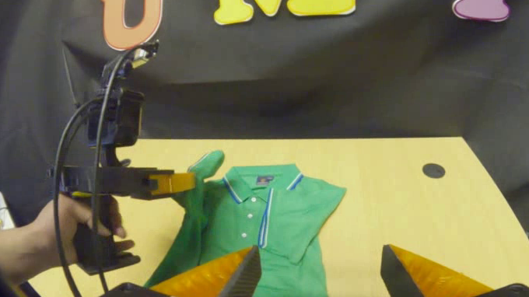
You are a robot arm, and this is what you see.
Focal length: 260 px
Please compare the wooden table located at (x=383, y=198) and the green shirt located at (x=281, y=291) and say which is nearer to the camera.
the green shirt
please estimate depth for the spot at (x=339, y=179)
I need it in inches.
19.6 inches
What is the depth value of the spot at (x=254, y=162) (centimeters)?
59.7 centimeters
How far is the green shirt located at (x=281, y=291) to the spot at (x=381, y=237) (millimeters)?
194 millimeters
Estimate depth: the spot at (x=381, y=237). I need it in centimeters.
35.9 centimeters
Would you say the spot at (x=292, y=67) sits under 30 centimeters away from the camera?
no
